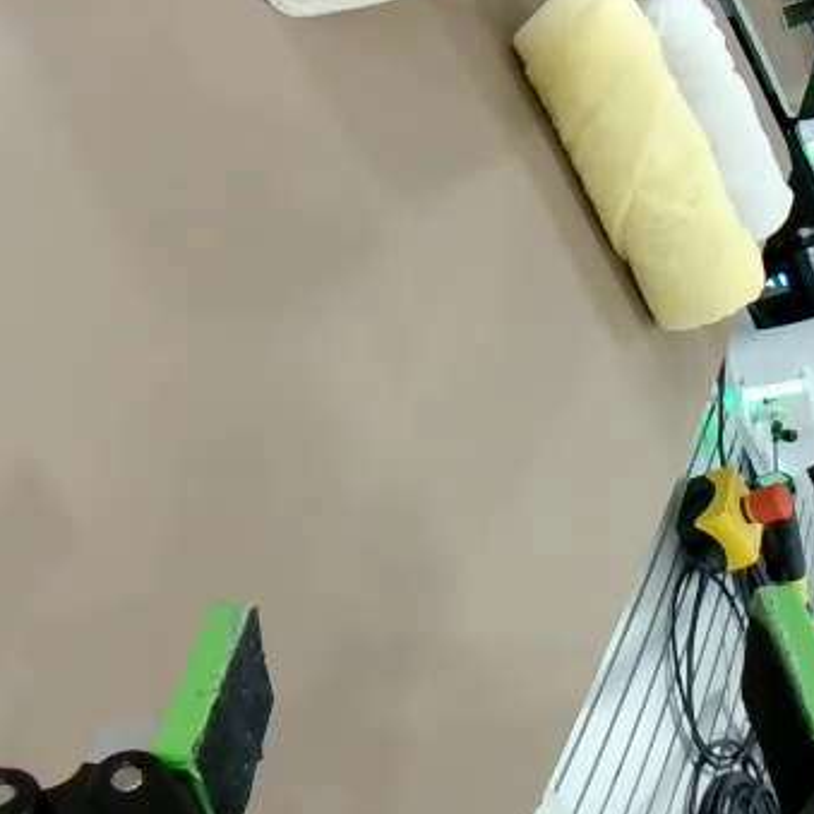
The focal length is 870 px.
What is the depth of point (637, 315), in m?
0.538
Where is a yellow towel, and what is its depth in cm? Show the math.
Position in the image: (639, 147)
Edges: (578, 183), (699, 124)
Size in the image = √((699 − 578)² + (183 − 124)²) = 135 px
Real size ≈ 8.3 cm
Distance from the camera = focal length × real size / size in the image = 870 × 8.3 / 135 = 53.5 cm
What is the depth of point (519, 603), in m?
0.360
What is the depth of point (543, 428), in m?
0.413
